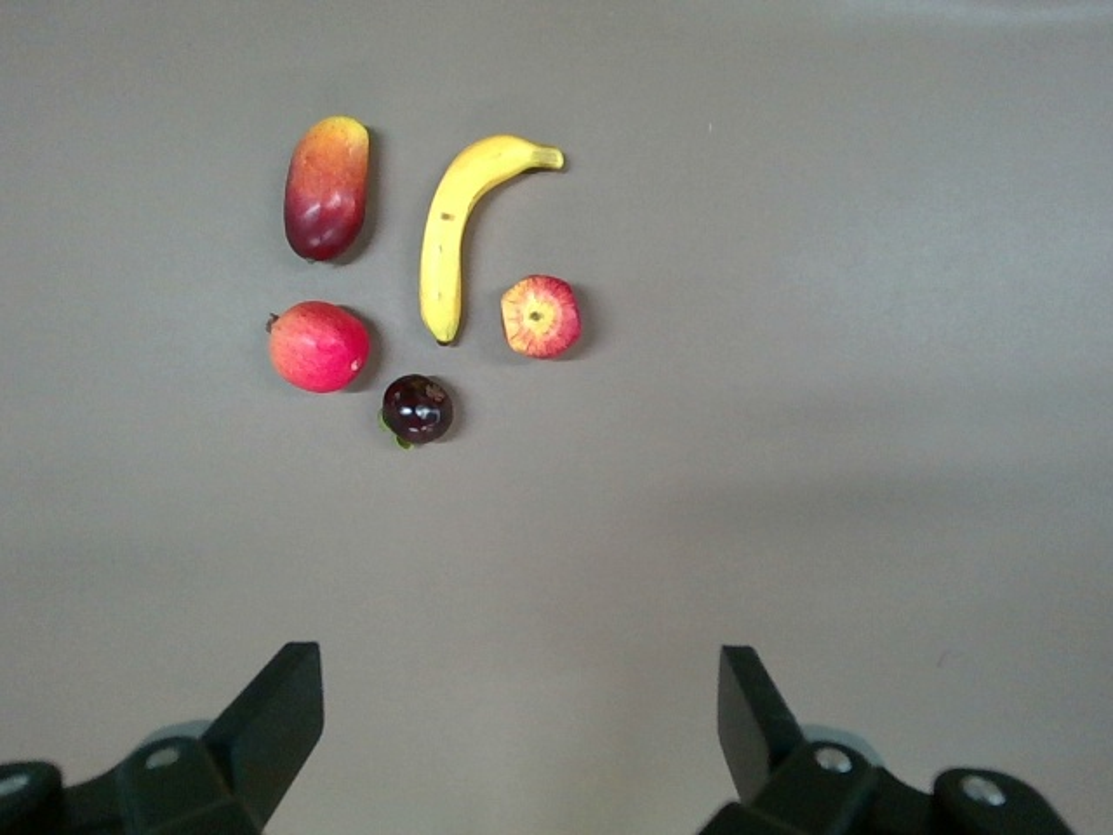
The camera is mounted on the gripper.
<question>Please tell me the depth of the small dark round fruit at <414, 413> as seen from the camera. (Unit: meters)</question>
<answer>0.569 m from the camera.</answer>
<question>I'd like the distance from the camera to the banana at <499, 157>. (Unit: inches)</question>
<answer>22.0 in or so.</answer>
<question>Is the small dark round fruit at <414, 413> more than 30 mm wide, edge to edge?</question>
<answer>yes</answer>
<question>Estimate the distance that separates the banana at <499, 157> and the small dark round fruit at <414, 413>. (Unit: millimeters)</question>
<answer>Just about 225 mm.</answer>
